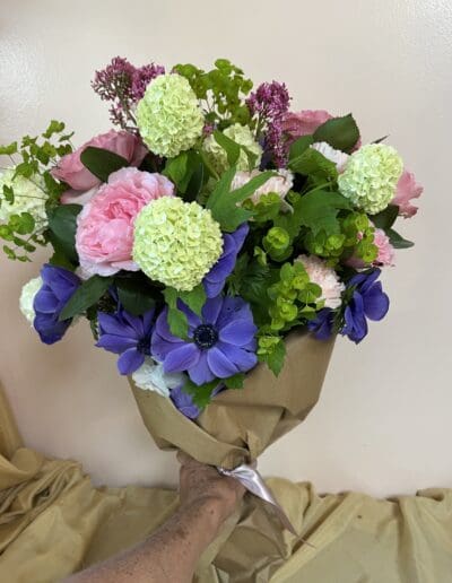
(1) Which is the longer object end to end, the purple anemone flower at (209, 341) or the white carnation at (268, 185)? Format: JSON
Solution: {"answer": "purple anemone flower"}
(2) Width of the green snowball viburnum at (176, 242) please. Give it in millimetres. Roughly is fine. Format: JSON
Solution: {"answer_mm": 78}
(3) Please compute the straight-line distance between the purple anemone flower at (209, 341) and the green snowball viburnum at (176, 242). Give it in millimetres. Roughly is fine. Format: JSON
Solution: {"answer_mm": 138}
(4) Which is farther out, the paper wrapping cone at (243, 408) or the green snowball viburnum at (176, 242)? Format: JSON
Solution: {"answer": "paper wrapping cone"}
